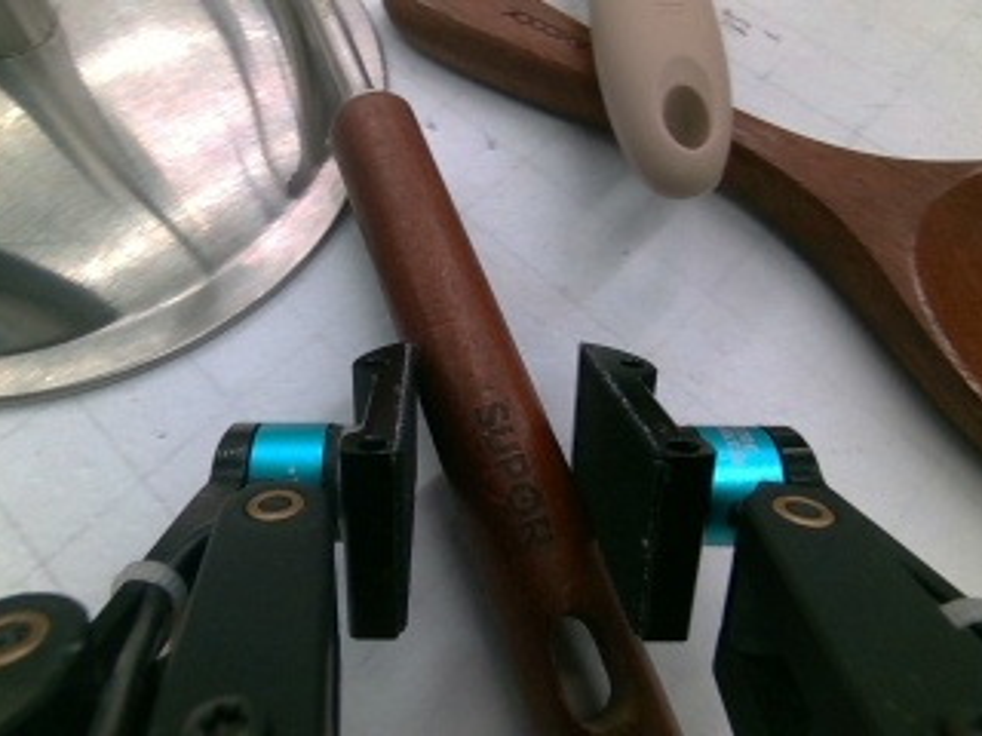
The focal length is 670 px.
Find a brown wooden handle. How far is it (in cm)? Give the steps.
Pixel: (498, 449)
Edges: (436, 447), (538, 406)
Apparent size = √((538 - 436)² + (447 - 406)²) = 110 px
Real size ≈ 1.5 cm
Depth = focal length × real size / apparent size = 670 × 1.5 / 110 = 9.1 cm
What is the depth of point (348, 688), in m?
0.101
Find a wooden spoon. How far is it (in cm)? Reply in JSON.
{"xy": [940, 240], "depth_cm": 11.8}
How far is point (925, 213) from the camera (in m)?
0.120
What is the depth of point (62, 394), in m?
0.121
